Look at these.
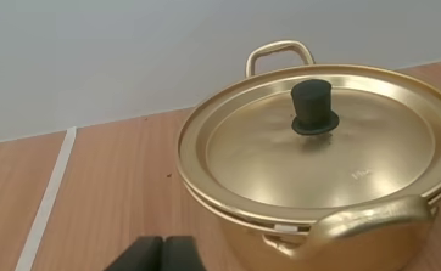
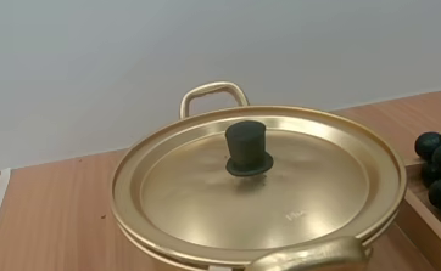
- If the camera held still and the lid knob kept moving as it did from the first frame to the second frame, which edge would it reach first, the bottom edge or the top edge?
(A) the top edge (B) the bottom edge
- (B) the bottom edge
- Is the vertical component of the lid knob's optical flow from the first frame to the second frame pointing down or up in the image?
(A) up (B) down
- (B) down
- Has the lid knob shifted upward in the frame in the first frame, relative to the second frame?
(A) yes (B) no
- (A) yes
